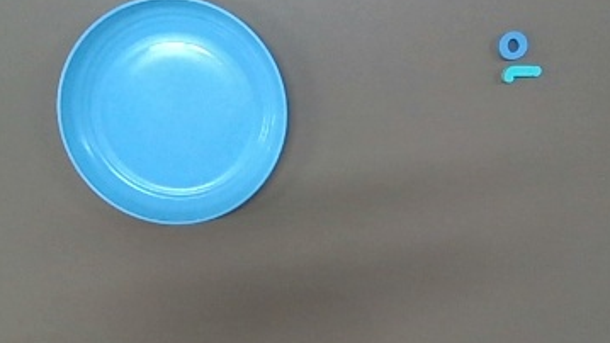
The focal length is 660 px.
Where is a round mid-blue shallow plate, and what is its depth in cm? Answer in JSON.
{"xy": [174, 104], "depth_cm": 58.1}
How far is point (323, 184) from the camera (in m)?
0.603
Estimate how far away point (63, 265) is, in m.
0.618
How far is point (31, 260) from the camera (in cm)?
61.6
